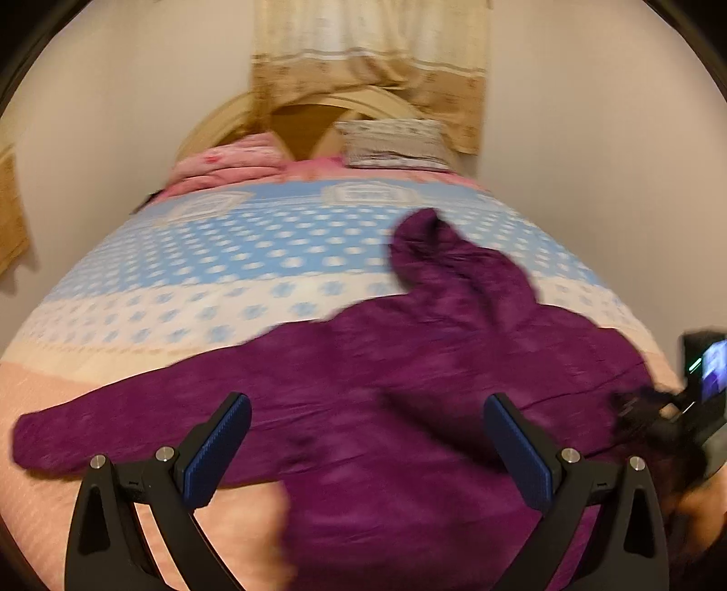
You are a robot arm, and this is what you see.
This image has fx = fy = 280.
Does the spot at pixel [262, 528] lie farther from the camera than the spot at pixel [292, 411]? No.
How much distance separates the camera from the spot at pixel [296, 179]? 98.4 cm.
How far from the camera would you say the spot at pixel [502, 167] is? 154.7 cm.
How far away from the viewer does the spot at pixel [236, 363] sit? 25.1 cm.
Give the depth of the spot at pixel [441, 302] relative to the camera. 32.8 cm.
